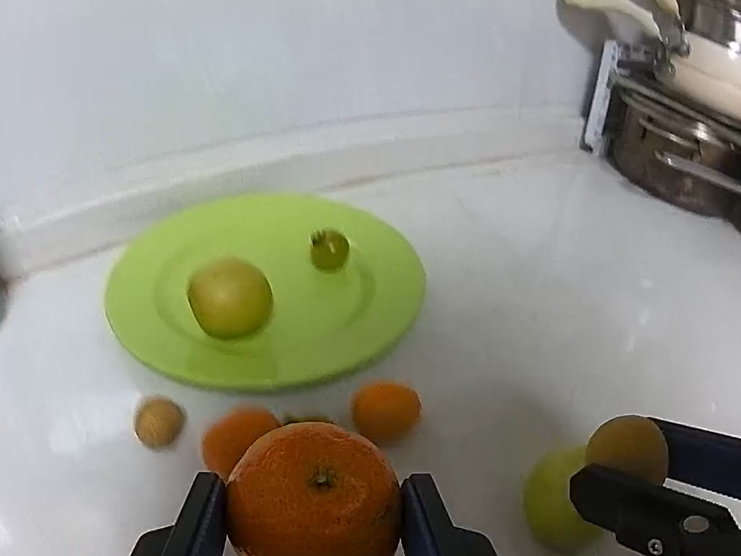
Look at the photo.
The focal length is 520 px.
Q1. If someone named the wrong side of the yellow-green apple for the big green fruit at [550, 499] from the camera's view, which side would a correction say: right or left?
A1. right

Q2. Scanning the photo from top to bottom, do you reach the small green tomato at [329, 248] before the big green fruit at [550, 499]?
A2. yes

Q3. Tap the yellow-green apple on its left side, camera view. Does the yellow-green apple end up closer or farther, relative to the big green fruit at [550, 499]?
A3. closer

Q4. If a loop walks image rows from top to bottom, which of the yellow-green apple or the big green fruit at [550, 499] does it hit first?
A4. the yellow-green apple

